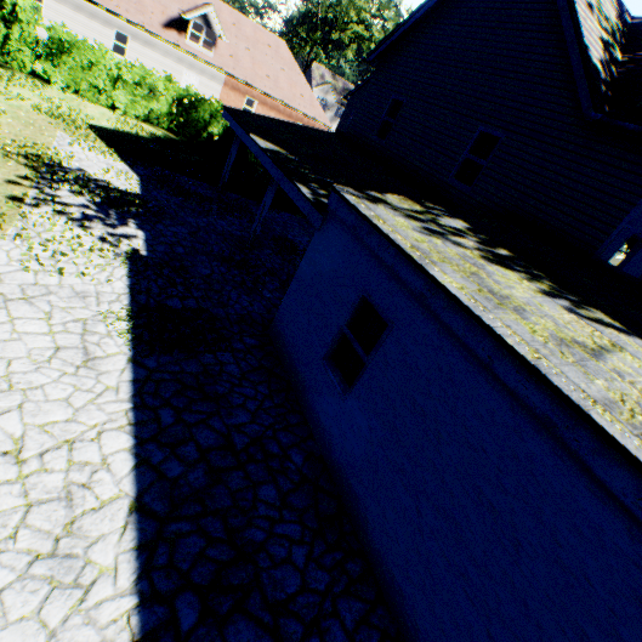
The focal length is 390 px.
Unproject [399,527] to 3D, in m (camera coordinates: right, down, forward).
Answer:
(0.98, 2.58, 4.81)

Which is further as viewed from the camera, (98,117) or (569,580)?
(98,117)

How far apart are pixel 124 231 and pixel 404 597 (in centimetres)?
946

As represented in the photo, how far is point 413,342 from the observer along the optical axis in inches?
201

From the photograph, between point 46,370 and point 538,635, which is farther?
point 46,370

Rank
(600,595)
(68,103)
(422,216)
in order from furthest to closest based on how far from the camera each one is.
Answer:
(68,103)
(422,216)
(600,595)

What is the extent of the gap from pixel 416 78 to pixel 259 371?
1215cm

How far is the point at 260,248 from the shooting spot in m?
12.8

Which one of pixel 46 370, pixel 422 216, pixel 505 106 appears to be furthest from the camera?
pixel 505 106

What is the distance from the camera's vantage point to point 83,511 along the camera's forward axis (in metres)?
4.13

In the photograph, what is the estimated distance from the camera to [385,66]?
15295 mm

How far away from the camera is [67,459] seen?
4.50 m

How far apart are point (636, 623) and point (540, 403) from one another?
1.69 meters

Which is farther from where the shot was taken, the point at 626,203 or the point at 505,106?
the point at 505,106

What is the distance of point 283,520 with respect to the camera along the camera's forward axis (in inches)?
200

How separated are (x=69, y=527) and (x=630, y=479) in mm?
5125

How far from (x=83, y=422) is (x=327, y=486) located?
11.4 feet

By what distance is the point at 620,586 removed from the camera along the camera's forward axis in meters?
2.95

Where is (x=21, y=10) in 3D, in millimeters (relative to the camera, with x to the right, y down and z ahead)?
(-11593, -12004, 15259)

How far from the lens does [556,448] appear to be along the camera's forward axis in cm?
349

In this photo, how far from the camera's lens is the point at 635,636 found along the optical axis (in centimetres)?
284

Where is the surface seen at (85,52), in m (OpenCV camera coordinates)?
(-10.25, -11.66, 17.13)

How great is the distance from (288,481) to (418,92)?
13.4 metres
